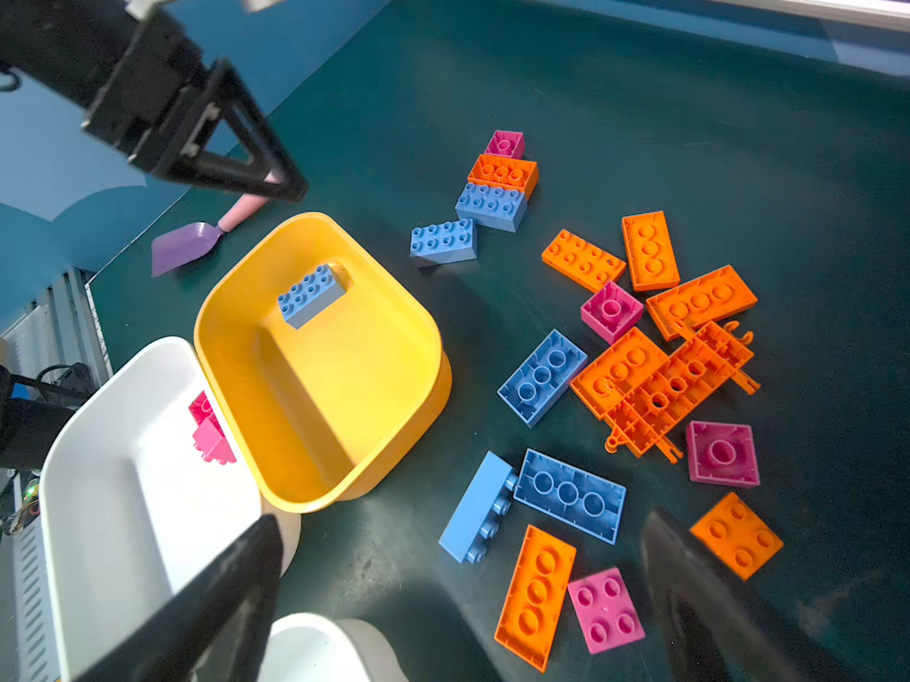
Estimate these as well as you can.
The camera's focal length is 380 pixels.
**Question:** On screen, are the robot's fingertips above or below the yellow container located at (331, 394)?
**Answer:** Below

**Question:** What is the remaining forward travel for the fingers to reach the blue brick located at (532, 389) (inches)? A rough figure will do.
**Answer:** 7

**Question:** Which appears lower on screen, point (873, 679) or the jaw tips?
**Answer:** Point (873, 679)

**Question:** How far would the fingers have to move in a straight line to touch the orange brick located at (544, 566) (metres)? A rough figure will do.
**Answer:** 0.19

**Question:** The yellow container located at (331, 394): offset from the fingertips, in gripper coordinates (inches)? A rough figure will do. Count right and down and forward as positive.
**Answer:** -4, 5, 9

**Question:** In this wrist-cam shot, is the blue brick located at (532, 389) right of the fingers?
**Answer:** Yes

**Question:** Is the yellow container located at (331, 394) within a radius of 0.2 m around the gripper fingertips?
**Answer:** No

